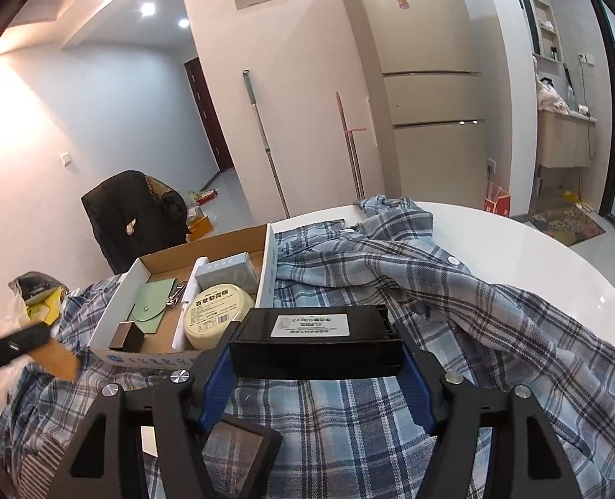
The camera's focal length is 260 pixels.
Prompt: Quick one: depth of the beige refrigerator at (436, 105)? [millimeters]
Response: 932 millimeters

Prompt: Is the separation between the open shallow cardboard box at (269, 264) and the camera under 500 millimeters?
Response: yes

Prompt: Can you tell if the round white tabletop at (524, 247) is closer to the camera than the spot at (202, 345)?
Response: no

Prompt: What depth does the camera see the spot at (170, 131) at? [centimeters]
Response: 283.5 centimeters

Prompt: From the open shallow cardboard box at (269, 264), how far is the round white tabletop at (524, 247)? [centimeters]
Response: 31.7 centimeters

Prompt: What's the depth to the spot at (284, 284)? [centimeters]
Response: 29.6 centimeters

